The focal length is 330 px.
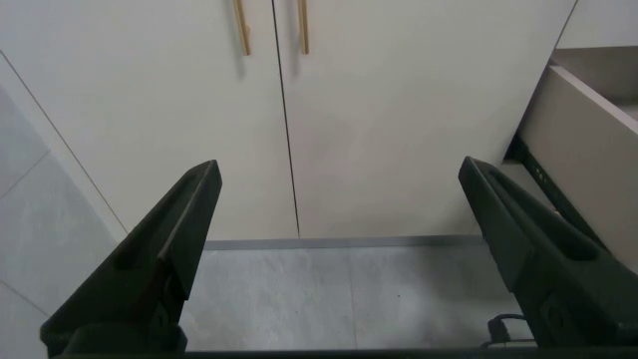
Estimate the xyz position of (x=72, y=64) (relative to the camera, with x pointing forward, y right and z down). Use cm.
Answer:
(46.7, -35.4, -17.1)

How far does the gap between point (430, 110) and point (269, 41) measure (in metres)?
0.267

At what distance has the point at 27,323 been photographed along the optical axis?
53.4cm

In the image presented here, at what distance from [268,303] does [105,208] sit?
0.406 m

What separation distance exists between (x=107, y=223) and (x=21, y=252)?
0.186 metres

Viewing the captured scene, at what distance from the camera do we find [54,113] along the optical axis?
52.4 centimetres

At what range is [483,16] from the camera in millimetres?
423

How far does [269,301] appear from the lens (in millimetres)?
750

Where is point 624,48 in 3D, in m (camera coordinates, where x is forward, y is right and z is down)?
(0.476, 0.455, -0.199)

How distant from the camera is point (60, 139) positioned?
0.558 m

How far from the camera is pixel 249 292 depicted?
0.766 meters

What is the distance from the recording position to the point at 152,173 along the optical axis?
608mm

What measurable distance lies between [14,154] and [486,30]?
735 mm

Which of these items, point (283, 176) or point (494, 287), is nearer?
point (283, 176)

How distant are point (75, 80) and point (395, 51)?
18.62 inches

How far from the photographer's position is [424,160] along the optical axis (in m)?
0.588

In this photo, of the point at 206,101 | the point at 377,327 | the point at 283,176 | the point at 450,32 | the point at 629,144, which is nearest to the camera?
the point at 629,144

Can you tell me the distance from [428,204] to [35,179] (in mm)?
721

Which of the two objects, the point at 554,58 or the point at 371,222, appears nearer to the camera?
the point at 554,58

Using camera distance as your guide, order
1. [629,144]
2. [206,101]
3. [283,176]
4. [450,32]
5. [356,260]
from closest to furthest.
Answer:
[629,144], [450,32], [206,101], [283,176], [356,260]

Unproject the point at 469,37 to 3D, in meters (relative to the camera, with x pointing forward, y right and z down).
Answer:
(0.440, 0.207, -0.198)

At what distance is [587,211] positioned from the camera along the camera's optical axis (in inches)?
16.75
